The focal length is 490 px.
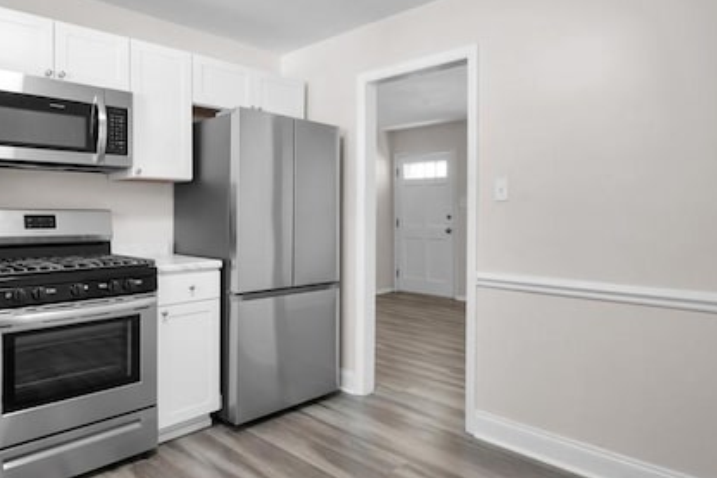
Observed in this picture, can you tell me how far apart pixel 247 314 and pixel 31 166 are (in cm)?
142

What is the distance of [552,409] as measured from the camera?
8.93 ft

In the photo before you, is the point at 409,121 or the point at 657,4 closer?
the point at 657,4

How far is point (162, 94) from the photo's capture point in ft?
9.36

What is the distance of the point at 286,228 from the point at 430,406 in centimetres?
153

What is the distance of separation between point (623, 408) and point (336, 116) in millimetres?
2532

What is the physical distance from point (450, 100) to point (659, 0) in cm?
387

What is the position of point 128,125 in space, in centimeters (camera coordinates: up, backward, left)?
(64, -263, 130)

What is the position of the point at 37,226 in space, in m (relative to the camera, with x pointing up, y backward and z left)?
(0.07, -2.56, 1.80)

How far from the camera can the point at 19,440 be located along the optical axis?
204 cm

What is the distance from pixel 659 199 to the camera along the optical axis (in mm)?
2396

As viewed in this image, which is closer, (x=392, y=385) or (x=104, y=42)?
(x=104, y=42)

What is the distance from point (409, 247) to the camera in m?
7.98

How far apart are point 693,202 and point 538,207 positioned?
2.20 ft

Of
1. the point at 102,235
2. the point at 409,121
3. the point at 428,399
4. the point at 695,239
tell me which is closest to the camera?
the point at 695,239

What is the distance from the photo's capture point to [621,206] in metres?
2.50

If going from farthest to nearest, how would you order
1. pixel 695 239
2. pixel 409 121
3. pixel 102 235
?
pixel 409 121 > pixel 102 235 > pixel 695 239

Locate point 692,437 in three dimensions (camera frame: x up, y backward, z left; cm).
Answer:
(-86, -233, -145)

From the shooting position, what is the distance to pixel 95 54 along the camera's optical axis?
2.56 m

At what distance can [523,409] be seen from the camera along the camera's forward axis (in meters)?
2.82

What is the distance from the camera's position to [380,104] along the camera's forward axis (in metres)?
6.28

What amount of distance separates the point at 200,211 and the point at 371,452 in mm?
1738

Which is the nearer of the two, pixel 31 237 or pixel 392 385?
pixel 31 237
